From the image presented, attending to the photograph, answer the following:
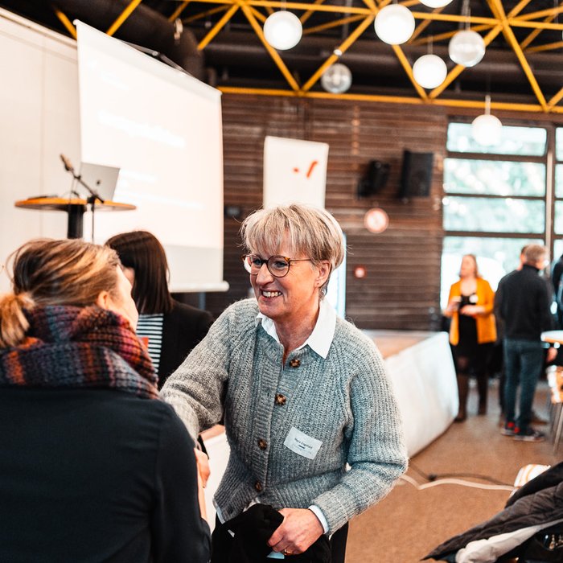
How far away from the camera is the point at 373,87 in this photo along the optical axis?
990 cm

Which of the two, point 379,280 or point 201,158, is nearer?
point 201,158

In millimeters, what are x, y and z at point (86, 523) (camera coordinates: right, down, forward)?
(-305, 379, 1096)

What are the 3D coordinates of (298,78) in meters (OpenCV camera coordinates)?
(0.24, -2.78, 9.59)

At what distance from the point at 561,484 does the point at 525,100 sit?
29.1ft

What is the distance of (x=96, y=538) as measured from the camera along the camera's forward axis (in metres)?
1.10

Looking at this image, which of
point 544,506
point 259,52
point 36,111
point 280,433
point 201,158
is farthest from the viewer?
point 259,52

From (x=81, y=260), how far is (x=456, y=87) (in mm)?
9641

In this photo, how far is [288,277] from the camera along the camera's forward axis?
1599 millimetres

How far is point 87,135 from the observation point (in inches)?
193

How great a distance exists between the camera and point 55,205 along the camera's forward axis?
3.79 meters

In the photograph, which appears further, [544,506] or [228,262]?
[228,262]

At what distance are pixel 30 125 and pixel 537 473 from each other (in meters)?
4.40

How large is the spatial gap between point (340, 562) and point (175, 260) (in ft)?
16.2

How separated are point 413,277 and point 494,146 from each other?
2.31m

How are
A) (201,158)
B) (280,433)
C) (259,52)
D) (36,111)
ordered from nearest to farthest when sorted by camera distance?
(280,433) → (36,111) → (201,158) → (259,52)

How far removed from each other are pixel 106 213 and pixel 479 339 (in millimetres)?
3726

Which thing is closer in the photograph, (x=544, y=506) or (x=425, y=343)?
(x=544, y=506)

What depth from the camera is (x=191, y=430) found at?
5.03ft

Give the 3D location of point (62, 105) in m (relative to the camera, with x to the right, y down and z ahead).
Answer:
(-1.80, -1.44, 5.77)

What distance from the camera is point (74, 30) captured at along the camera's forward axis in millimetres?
7477

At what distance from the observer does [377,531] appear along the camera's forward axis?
3977mm

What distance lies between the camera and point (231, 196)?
31.7ft
